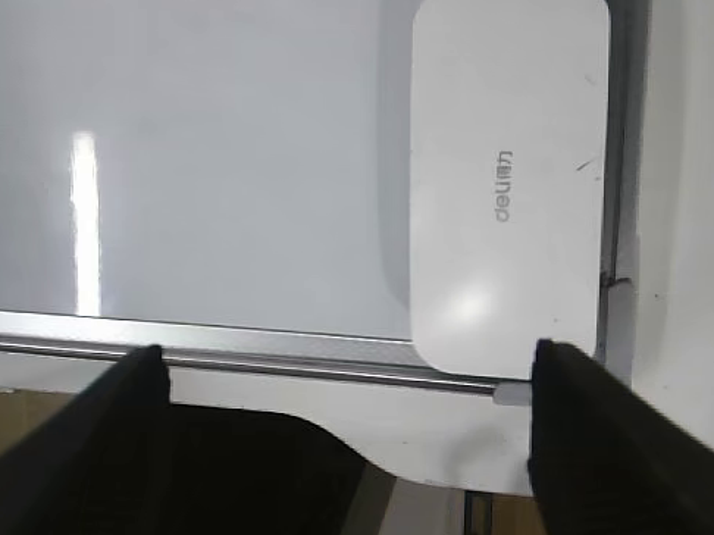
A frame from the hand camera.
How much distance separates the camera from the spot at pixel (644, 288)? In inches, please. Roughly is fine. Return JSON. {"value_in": 11}
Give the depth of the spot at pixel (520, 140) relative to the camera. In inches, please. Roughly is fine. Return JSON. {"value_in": 9}
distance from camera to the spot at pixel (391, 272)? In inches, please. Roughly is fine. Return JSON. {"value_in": 11}
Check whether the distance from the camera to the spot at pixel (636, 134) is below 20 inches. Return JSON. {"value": true}
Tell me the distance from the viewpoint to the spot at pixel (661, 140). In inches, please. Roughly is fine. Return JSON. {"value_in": 10}
